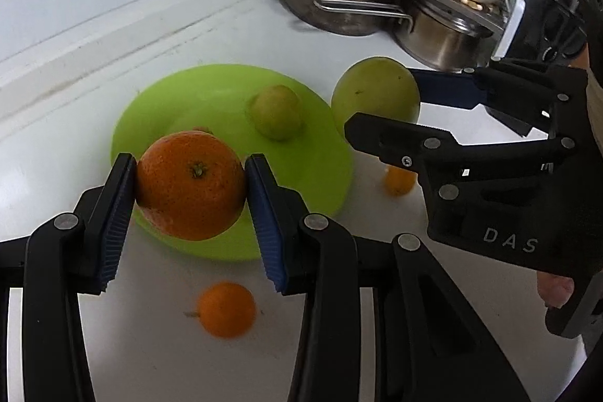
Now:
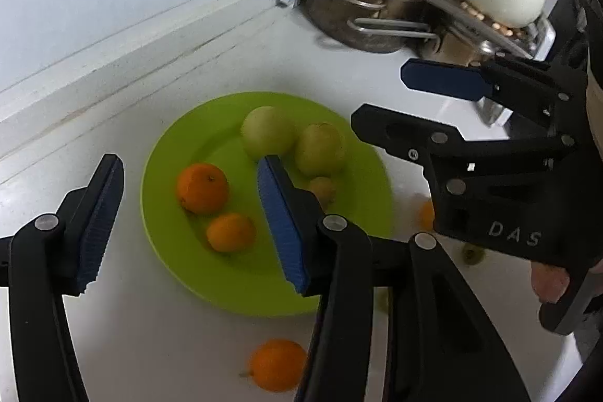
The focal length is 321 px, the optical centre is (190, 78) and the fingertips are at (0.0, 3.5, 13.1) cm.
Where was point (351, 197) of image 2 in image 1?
[308, 155]
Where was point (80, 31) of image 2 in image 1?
[67, 12]
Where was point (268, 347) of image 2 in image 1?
[213, 284]
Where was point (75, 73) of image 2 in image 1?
[63, 49]
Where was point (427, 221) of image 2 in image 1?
[392, 187]
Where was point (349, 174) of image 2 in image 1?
[307, 134]
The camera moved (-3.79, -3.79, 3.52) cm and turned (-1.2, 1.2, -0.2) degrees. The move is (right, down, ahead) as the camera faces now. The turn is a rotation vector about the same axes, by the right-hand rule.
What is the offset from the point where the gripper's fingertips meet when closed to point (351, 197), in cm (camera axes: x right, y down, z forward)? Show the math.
Same point in image 1: (308, 155)
Lens distortion: too large to triangulate
Estimated depth ~ 25.0 cm
Right of the camera ~ 14.5 cm
Down from the camera ~ 10.7 cm
Offset = (right, down, depth) - fingertips = (14.5, 10.7, 25.0) - (0.0, 3.5, 13.1) = (14.5, 7.2, 11.9) cm
Is that point where the fingertips would close? no
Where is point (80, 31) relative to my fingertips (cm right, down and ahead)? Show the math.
Same point in image 1: (67, 12)
Lens distortion: too large to triangulate
Estimated depth ~ 31.1 cm
Right of the camera ~ -11.3 cm
Down from the camera ~ -4.8 cm
Offset = (right, down, depth) - fingertips = (-11.3, -4.8, 31.1) - (0.0, 3.5, 13.1) = (-11.3, -8.3, 18.0) cm
Is that point where the fingertips would close? no
